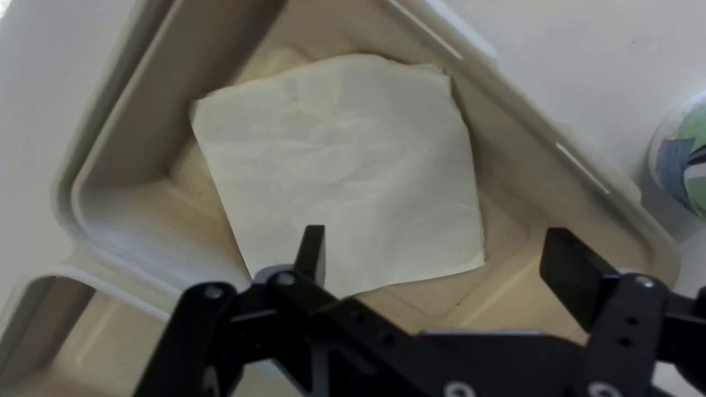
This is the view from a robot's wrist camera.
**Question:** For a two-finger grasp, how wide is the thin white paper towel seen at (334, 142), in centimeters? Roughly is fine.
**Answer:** About 12 centimeters.

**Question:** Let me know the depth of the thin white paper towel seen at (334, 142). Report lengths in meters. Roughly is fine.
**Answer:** Maybe 0.19 meters.

